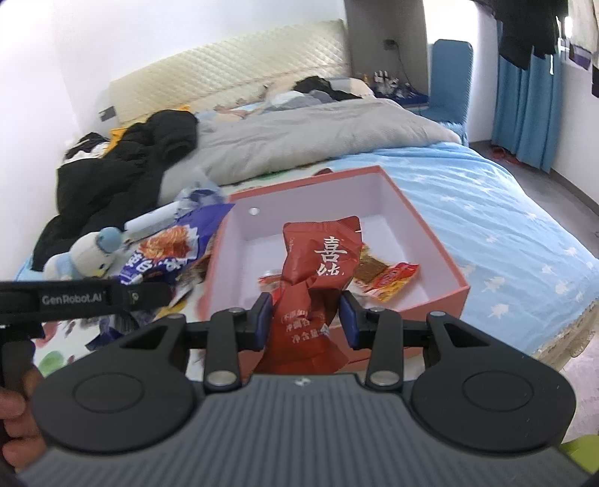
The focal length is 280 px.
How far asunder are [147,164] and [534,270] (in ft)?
3.56

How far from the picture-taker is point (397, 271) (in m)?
0.42

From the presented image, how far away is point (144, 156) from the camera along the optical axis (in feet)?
2.72

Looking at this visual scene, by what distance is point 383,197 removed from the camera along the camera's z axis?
539 mm

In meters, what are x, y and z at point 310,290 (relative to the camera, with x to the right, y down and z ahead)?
(0.003, 0.028, 0.132)

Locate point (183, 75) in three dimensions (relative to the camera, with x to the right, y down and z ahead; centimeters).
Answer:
(-85.4, -112.3, 161.2)

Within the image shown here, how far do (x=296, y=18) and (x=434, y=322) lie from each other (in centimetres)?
218.8

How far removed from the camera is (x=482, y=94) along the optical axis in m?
1.65

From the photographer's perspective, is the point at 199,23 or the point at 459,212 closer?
the point at 459,212

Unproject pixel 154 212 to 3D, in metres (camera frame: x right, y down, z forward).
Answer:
(-0.396, -0.055, 0.663)

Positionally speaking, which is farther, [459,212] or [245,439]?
[459,212]

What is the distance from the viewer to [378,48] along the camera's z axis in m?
1.73

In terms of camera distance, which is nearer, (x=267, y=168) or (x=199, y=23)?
(x=267, y=168)

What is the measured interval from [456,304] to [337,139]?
669 millimetres

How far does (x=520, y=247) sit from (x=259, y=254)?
53.3cm

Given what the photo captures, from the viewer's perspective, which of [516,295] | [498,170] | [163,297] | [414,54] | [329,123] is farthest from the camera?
[414,54]

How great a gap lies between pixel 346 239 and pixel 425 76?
75.85 inches

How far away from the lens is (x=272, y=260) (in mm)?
530

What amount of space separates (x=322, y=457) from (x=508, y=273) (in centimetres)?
49.8

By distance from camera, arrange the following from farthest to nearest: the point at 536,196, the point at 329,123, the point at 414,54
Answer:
1. the point at 414,54
2. the point at 536,196
3. the point at 329,123

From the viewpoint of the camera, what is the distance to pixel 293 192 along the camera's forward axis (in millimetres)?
539

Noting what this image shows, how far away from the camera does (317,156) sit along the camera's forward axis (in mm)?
815

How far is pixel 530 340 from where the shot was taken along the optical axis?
28.8cm
